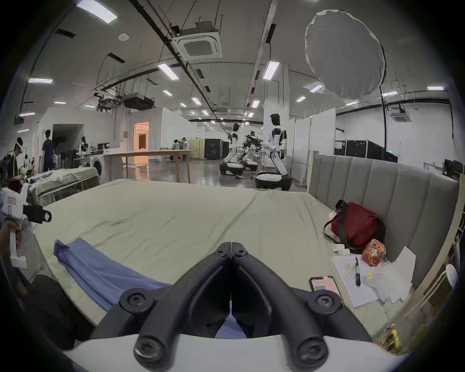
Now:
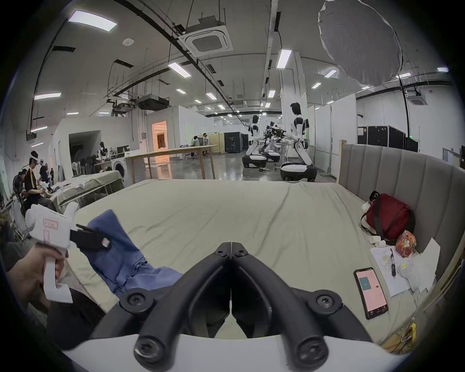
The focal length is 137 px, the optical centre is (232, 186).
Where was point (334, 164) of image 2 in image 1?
[308, 175]
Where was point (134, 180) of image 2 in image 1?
[110, 179]
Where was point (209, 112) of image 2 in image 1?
[193, 117]
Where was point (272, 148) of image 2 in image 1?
[250, 157]
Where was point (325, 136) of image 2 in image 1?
[303, 148]
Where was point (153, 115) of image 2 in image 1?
[137, 114]
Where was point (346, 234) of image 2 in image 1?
[307, 241]
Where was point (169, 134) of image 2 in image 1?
[151, 135]
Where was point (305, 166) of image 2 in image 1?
[280, 176]
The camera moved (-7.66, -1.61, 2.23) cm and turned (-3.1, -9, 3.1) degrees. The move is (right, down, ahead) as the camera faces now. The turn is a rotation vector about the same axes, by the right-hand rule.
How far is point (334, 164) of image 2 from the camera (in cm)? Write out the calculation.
In image 1: (308, 175)
Lens distortion: too large to triangulate
Depth by eye ≈ 259.1 cm
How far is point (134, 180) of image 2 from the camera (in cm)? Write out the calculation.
In image 1: (110, 179)
Lens distortion: too large to triangulate
Depth by eye ≈ 239.1 cm
